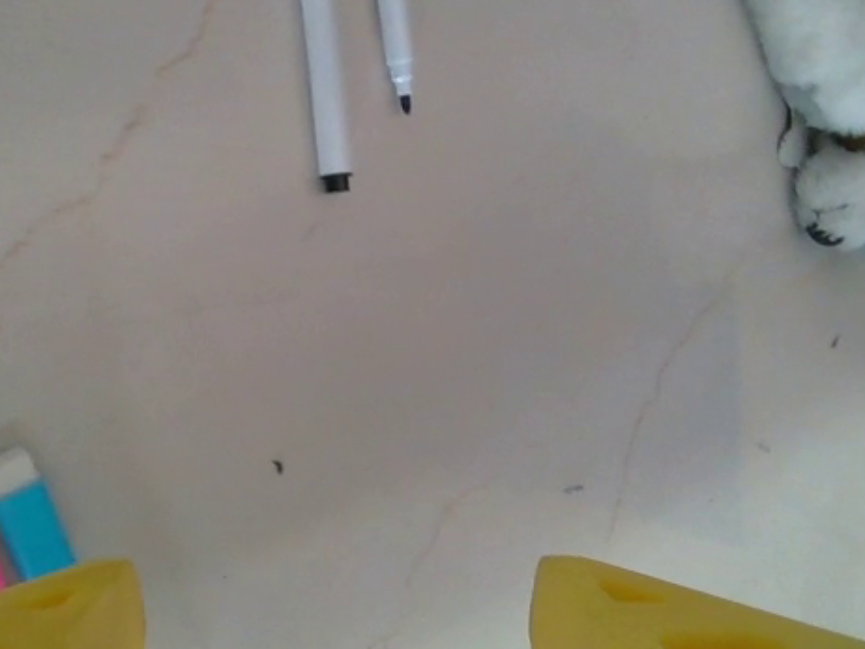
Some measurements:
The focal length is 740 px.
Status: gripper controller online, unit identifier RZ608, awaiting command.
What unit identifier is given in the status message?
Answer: The unit identifier given is RZ608.
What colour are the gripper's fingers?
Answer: The gripper's fingers are yellow.
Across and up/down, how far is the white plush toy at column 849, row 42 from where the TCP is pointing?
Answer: right: 251 millimetres; up: 41 millimetres
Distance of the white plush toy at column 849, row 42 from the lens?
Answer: 354 millimetres
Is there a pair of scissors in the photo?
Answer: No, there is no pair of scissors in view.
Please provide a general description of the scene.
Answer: The photo shows a pale surface with thin, vein-like lines and a few small dark specks. Two slender writing implements lie near the top, a furry item enters from the upper right, and a small two-toned object rests near the left edge. The gripper's two fingers are visible along the bottom of the view.
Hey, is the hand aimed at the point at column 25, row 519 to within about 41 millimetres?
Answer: no
